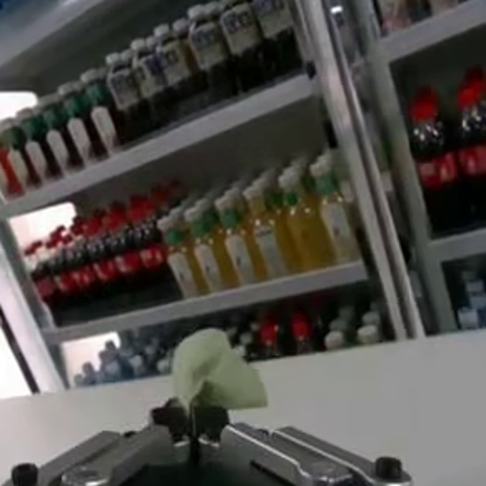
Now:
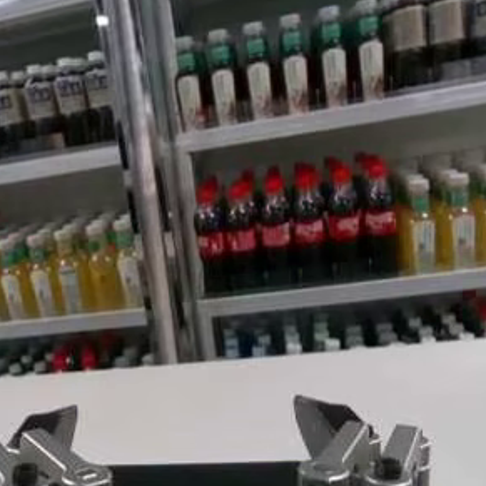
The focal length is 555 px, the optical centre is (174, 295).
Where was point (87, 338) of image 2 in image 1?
[296, 302]
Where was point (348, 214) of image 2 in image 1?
out of view
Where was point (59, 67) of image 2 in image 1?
[223, 1]
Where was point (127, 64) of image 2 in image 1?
out of view
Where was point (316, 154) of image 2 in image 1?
out of view
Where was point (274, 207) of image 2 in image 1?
out of view
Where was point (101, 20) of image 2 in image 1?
out of view
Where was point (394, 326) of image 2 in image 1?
out of view
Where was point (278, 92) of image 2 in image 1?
out of view
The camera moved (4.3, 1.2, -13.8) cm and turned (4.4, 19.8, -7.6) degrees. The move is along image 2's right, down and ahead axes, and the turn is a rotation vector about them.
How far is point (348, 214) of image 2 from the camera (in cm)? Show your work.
In image 1: out of view, so can't triangulate
Estimated depth ≈ 113.3 cm
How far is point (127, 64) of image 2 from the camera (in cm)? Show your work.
In image 1: out of view, so can't triangulate
Estimated depth ≈ 102.6 cm
